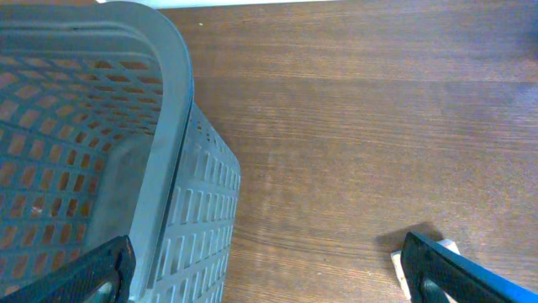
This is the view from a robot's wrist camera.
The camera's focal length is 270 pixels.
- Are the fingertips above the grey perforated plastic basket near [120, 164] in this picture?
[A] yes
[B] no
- [B] no
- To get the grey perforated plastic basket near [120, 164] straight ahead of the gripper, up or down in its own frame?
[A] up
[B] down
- [B] down
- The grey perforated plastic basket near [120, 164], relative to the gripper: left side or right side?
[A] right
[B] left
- [B] left
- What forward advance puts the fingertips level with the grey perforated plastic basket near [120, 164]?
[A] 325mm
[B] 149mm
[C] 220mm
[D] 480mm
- [A] 325mm
